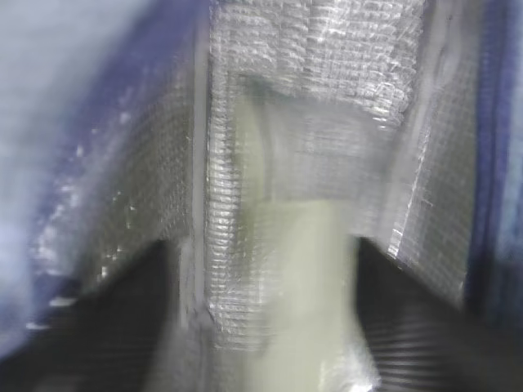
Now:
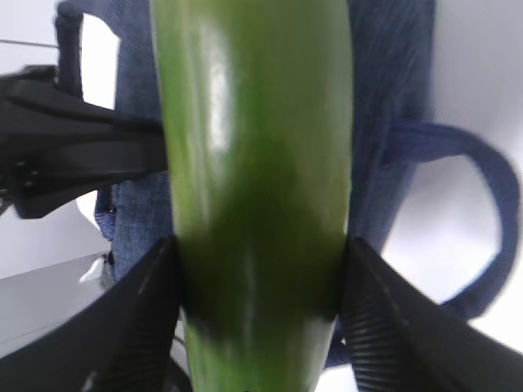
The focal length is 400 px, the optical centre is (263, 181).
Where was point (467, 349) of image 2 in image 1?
on the gripper
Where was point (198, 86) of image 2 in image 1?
moved
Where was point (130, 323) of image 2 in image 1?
on the gripper
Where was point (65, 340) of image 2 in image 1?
on the gripper
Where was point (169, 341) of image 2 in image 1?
on the gripper
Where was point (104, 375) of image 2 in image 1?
on the gripper
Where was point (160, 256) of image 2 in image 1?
on the gripper
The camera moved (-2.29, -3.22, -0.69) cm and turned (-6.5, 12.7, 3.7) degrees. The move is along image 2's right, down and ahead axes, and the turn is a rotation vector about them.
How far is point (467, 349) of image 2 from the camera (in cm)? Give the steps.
Match in image 1: it moves with the camera, so can't triangulate
Estimated depth: about 6.6 cm
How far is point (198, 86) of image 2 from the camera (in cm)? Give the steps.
Match in image 1: it moved, so can't triangulate
Estimated depth: about 8.5 cm
